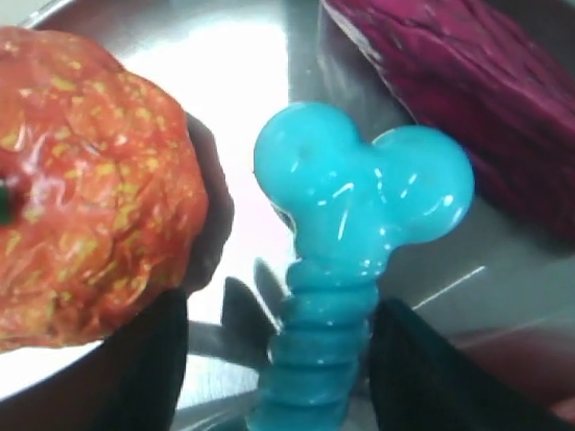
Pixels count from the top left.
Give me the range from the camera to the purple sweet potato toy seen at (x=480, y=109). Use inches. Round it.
5 inches
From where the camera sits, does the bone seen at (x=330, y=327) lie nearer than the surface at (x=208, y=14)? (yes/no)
yes
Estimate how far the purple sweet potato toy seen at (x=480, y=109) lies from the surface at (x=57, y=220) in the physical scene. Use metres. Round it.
0.10 metres
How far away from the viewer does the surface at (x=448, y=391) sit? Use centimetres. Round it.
8 centimetres
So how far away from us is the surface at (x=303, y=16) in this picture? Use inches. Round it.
6 inches
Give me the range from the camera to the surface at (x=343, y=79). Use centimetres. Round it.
16 centimetres
